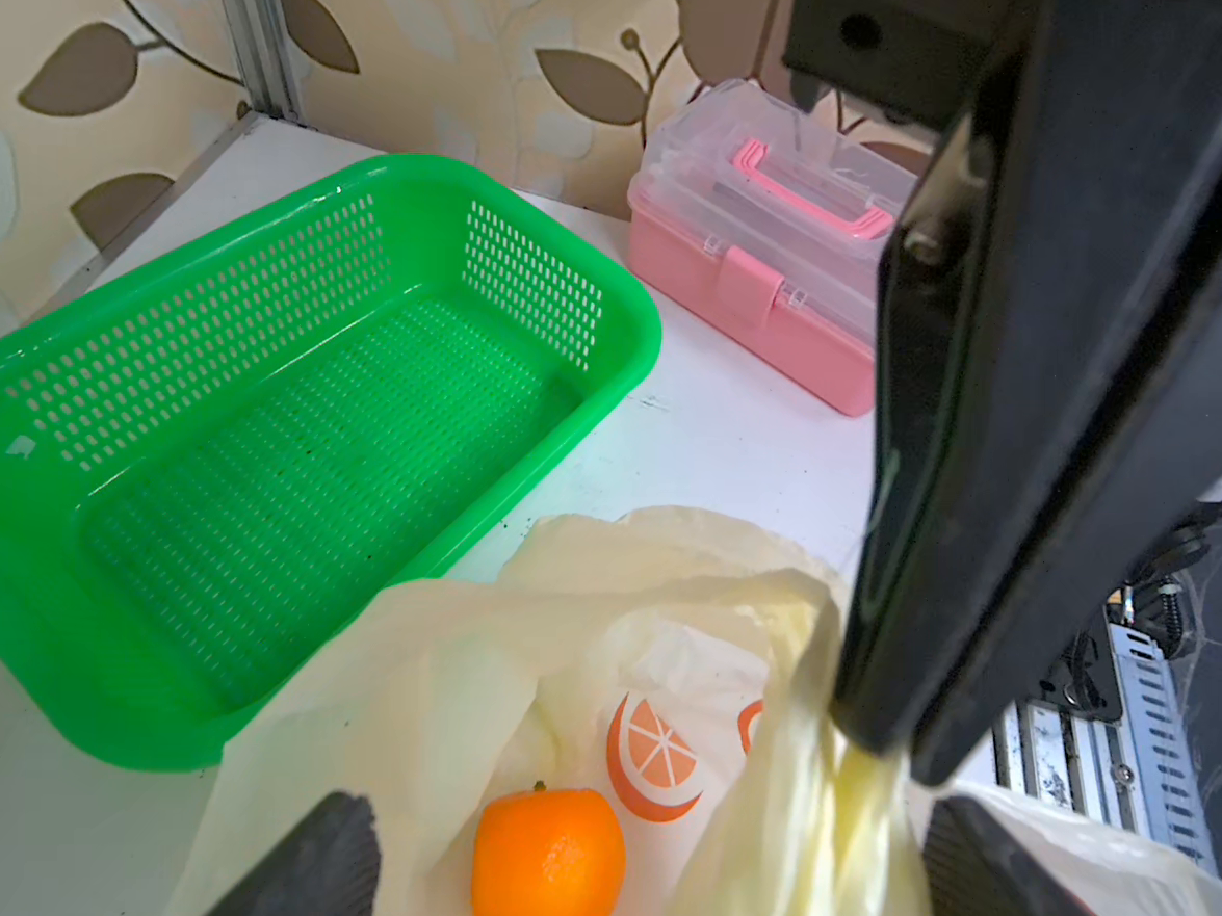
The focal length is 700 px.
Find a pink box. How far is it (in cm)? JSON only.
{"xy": [764, 206], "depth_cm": 52.7}
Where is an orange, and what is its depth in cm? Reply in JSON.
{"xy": [549, 856], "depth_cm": 32.1}
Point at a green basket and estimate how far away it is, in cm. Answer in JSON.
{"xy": [252, 440], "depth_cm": 47.4}
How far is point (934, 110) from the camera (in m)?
0.114
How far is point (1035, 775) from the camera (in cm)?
42.8
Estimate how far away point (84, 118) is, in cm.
53.3
